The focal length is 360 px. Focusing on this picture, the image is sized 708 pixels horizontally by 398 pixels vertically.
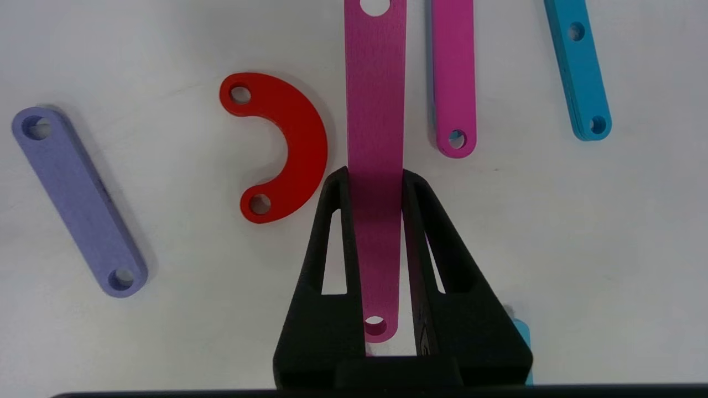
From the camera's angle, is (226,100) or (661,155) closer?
(226,100)

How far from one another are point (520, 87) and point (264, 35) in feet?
0.439

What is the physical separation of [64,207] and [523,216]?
8.63 inches

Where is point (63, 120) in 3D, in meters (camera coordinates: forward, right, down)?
(0.150, -0.122, -0.032)

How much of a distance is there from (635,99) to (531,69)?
68mm

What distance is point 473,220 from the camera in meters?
0.188

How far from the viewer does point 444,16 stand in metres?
0.168

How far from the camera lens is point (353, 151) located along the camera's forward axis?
0.119 metres

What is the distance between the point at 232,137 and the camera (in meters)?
0.166

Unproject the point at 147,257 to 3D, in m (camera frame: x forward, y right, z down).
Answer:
(0.163, -0.093, 0.028)

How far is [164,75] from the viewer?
0.160m

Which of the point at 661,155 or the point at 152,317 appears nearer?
the point at 152,317

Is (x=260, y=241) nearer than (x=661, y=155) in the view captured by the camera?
Yes

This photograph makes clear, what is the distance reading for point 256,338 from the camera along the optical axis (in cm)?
17.3

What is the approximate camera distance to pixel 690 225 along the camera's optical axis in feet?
0.692

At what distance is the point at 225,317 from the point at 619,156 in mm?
229

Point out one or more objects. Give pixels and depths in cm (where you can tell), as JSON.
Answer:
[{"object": "pink strip", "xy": [375, 110], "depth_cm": 11.4}, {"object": "red half-ring", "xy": [307, 145]}]

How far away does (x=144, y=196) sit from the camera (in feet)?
0.528
